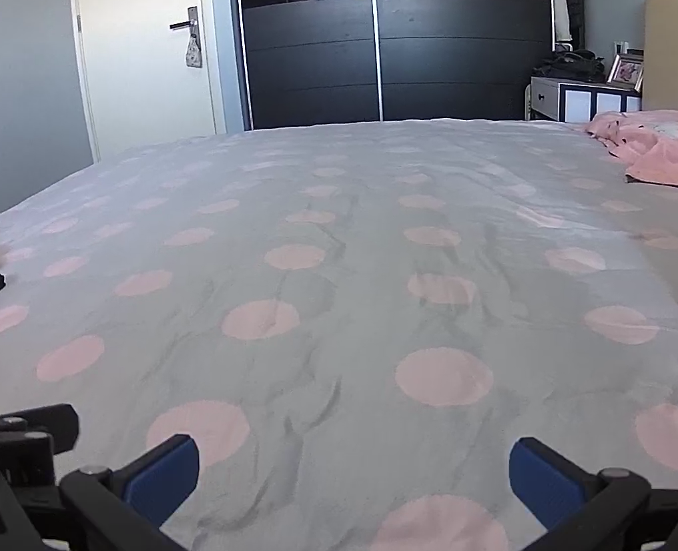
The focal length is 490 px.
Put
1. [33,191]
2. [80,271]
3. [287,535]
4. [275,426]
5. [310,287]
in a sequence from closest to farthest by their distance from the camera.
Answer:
1. [287,535]
2. [275,426]
3. [310,287]
4. [80,271]
5. [33,191]

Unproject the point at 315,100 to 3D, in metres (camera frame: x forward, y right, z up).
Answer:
(2.398, -0.118, 0.874)

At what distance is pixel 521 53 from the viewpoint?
216.5 centimetres

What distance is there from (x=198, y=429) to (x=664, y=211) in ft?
2.385

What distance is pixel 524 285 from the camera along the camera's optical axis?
0.464 meters

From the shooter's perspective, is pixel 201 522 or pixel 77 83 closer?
pixel 201 522

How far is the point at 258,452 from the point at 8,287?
1.629 ft

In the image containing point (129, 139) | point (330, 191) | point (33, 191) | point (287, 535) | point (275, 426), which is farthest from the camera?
point (129, 139)

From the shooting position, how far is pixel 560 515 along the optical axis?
0.096 metres

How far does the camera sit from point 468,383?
33.5 centimetres

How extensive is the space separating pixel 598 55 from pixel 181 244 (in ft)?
7.183

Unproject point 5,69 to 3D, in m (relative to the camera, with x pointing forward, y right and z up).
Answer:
(1.771, -1.516, 0.973)

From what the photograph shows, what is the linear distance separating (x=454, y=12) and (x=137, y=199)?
6.265ft

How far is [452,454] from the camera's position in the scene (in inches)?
10.82

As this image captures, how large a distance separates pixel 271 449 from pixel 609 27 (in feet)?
7.584

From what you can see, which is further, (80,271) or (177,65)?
(177,65)

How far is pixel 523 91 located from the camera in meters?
2.237

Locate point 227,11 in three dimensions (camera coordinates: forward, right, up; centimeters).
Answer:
(220.6, -55.8, 131.9)

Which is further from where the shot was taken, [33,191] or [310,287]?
[33,191]

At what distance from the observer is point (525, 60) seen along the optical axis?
2177mm

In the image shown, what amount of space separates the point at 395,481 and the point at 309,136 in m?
1.235

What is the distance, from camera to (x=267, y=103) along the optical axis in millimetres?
2432

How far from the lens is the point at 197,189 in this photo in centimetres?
91.5
